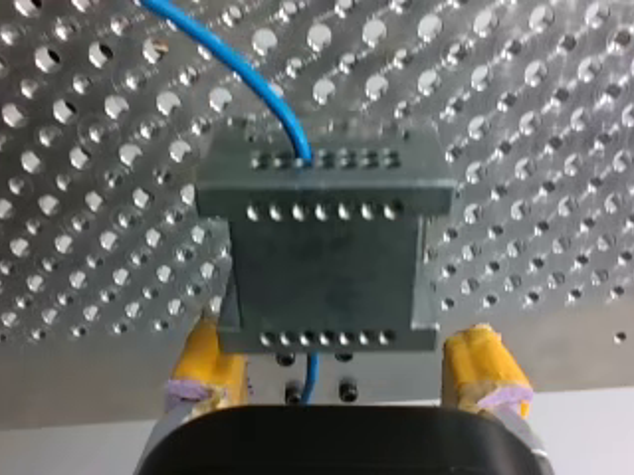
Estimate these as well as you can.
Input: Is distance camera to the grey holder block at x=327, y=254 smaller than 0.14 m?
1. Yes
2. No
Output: 1. Yes
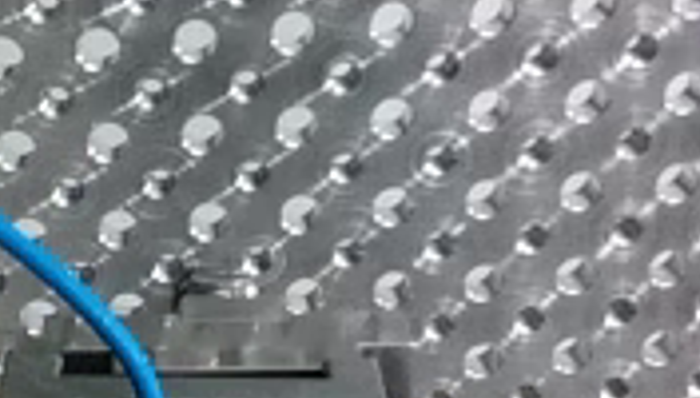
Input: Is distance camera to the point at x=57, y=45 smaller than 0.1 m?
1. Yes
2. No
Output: 2. No
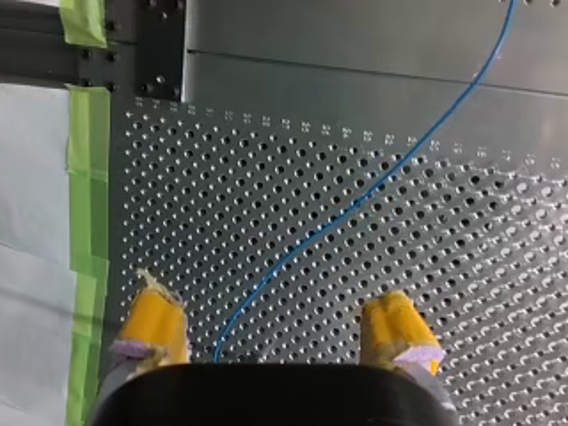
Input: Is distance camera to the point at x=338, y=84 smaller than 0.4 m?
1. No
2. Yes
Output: 1. No
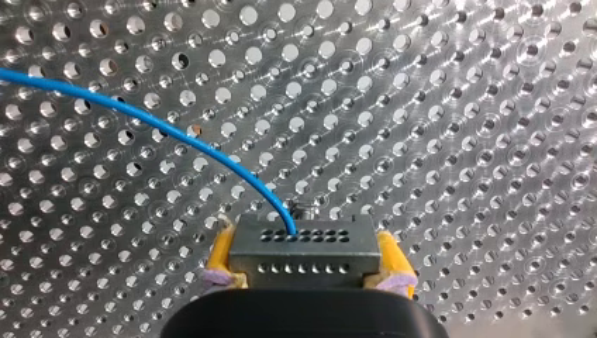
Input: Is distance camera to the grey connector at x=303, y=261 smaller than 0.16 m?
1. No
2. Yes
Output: 2. Yes
